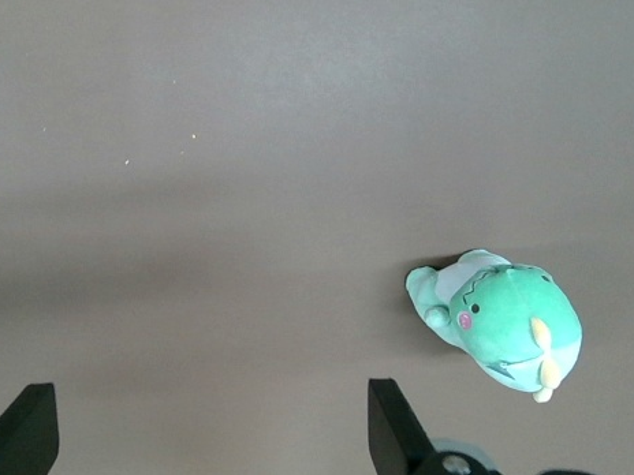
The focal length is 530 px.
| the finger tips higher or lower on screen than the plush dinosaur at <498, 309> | lower |
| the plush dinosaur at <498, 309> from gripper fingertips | 360 mm |
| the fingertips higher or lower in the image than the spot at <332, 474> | higher |
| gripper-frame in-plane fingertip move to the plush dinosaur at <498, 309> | right: 225 mm; down: 66 mm |
